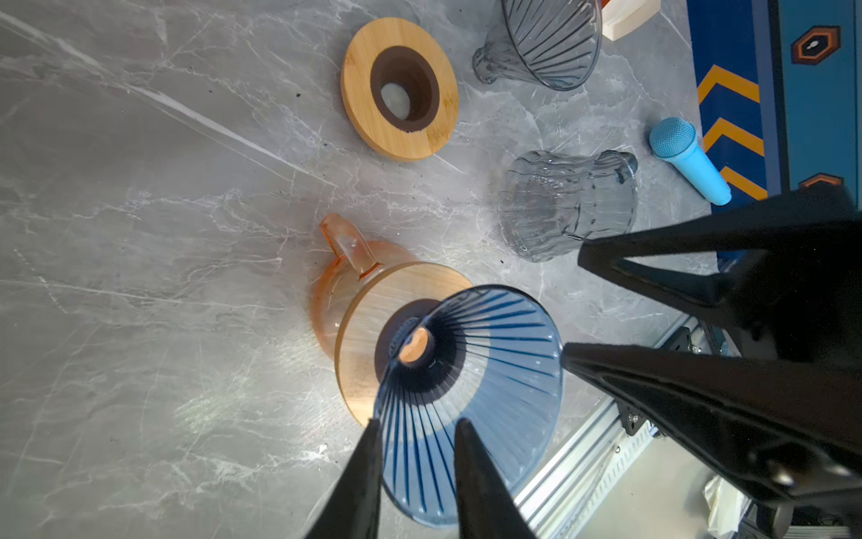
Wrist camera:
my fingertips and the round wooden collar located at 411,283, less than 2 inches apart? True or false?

false

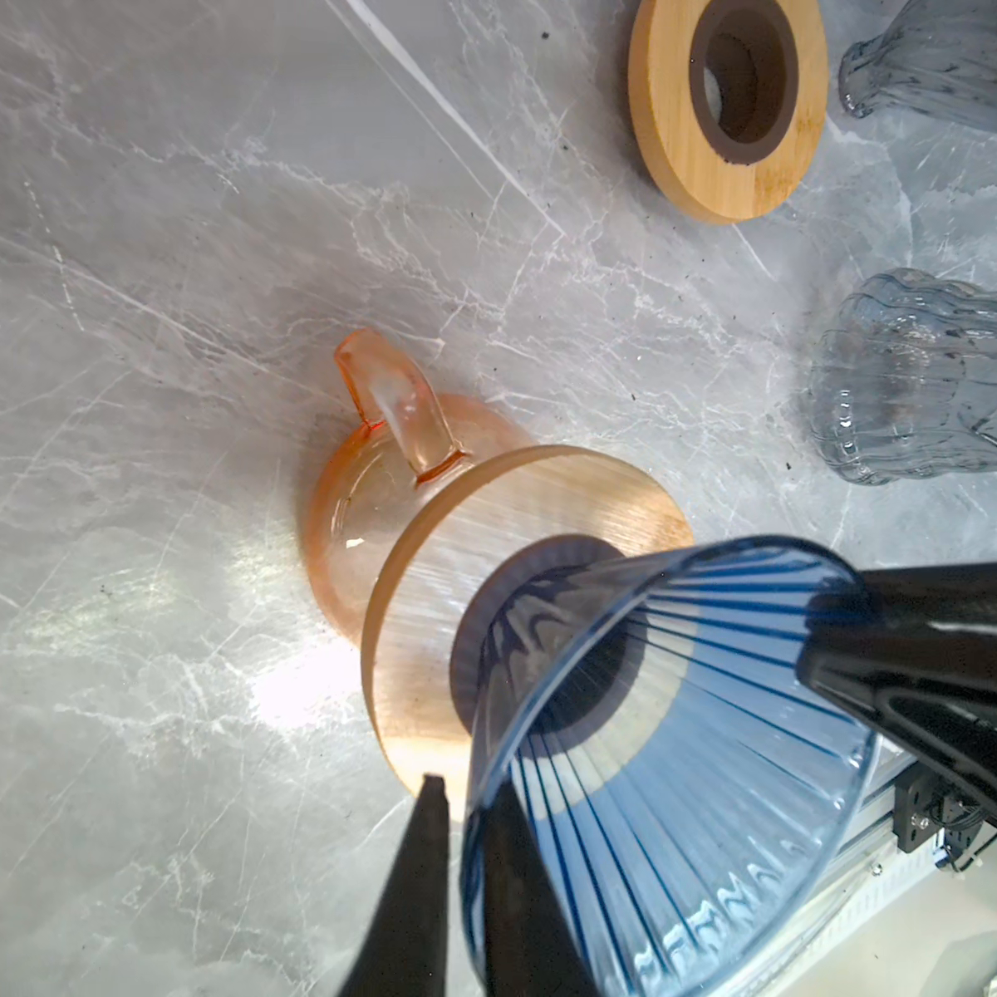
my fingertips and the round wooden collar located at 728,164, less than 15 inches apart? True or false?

true

